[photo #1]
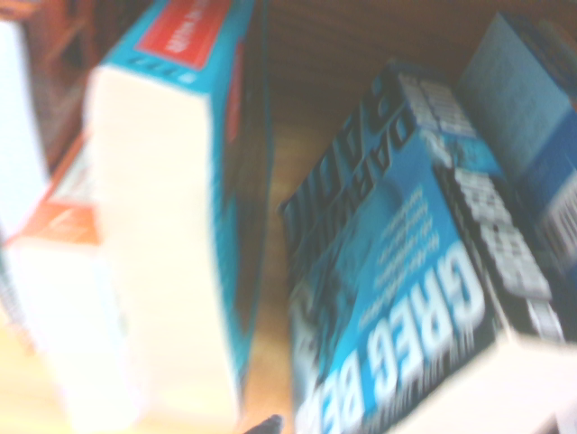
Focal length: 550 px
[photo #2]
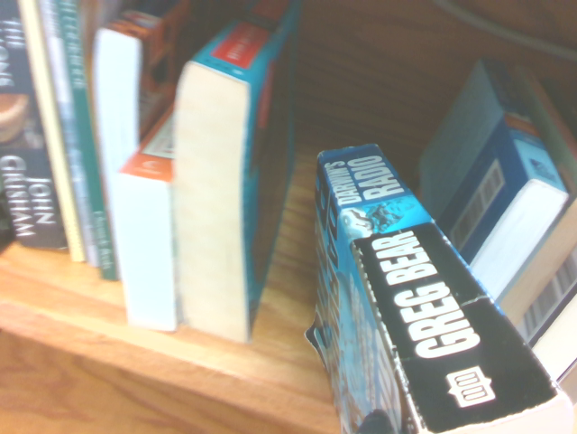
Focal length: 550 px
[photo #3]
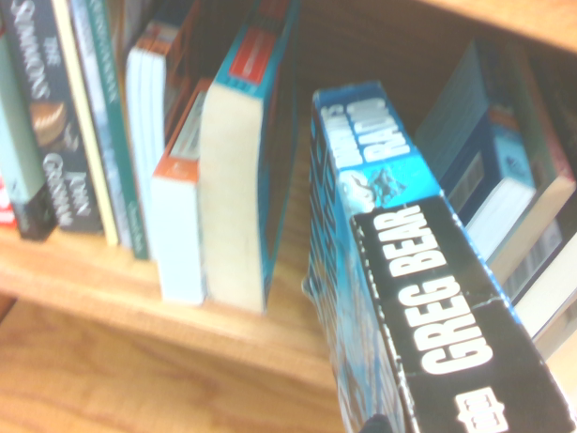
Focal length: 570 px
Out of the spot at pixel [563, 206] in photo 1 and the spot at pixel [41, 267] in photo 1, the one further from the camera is the spot at pixel [563, 206] in photo 1.
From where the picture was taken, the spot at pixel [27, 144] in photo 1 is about 0.153 m away.
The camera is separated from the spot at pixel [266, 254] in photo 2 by 0.318 m.
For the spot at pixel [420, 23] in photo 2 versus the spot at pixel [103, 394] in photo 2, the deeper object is the spot at pixel [103, 394] in photo 2.
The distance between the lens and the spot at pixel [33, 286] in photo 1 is 0.153 m.
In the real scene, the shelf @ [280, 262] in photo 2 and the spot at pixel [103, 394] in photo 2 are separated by 0.385 m, point to point.
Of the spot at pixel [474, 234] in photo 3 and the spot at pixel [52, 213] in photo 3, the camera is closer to the spot at pixel [474, 234] in photo 3.
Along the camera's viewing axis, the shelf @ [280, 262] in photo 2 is 0.337 m out.
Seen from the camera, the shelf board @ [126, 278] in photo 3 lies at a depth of 0.332 m.
